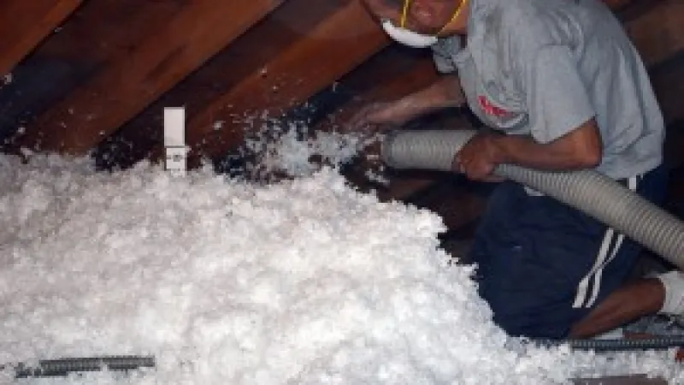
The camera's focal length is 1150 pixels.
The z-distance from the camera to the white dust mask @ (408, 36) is 2.64m.
